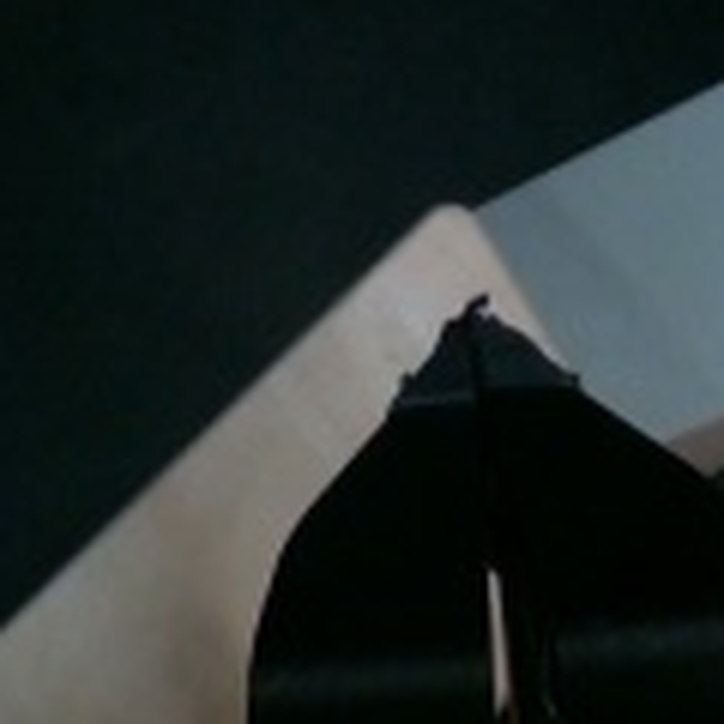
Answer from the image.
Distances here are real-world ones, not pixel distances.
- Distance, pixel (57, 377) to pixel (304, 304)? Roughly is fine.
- 0.08 m
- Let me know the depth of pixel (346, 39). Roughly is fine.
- 0.38 m
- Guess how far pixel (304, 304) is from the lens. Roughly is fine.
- 0.34 m
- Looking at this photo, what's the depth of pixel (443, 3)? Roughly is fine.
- 0.40 m
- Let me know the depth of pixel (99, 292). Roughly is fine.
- 0.32 m
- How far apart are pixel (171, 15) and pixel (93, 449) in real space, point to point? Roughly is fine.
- 0.13 m
